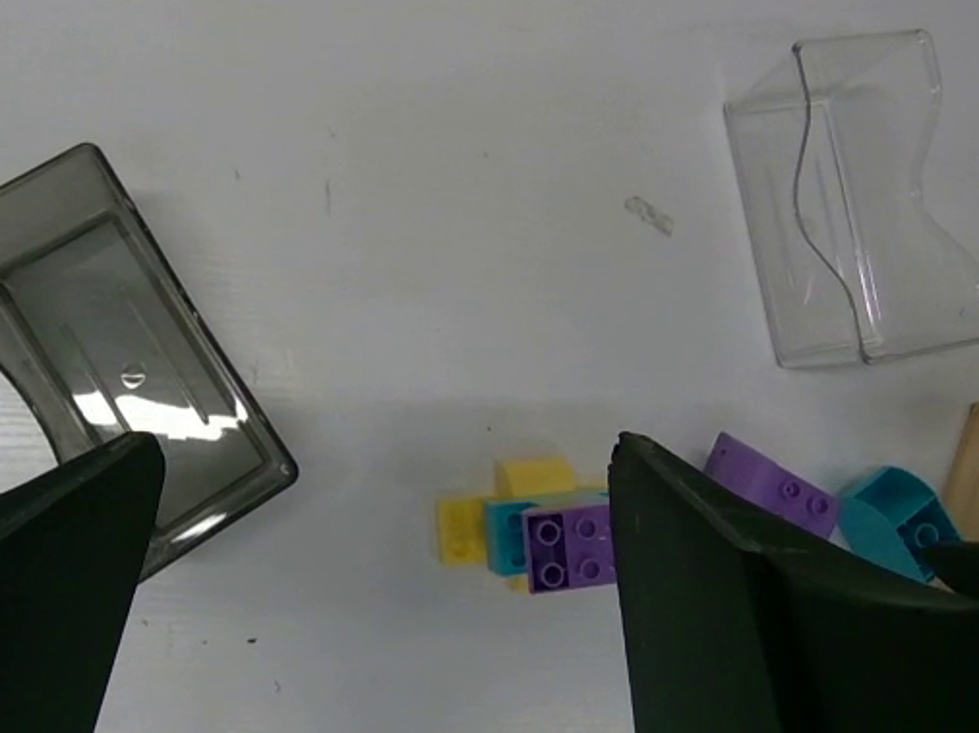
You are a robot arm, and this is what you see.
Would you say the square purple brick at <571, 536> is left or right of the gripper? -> Should be right.
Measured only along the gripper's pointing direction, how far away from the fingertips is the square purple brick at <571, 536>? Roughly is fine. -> The square purple brick at <571, 536>: 6 cm.
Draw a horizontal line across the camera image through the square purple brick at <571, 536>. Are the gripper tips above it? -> Yes.
